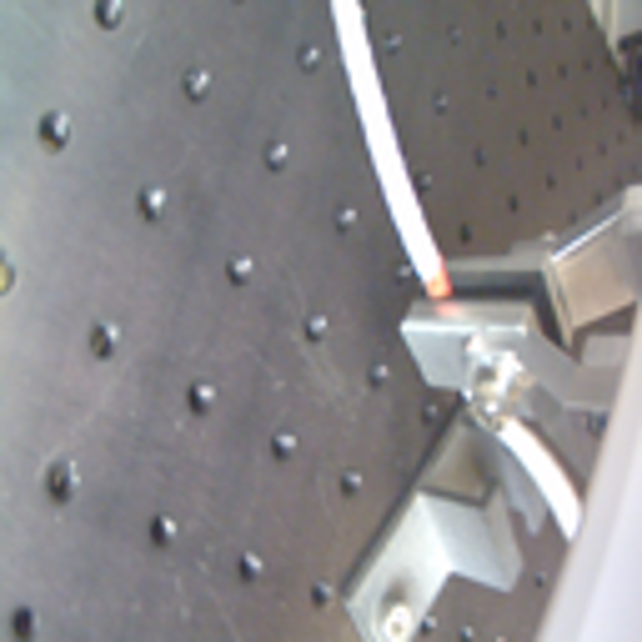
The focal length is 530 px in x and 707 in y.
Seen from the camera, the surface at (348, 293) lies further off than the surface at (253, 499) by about 2.0 cm.
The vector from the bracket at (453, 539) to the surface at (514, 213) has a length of 10.4 cm.
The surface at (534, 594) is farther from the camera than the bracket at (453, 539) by 5.6 cm.
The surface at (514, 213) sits 20.3 cm from the camera.
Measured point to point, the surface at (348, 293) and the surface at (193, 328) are 4.8 cm apart.
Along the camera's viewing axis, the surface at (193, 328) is 12.2 cm out.
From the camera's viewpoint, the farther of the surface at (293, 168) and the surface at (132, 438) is the surface at (293, 168).
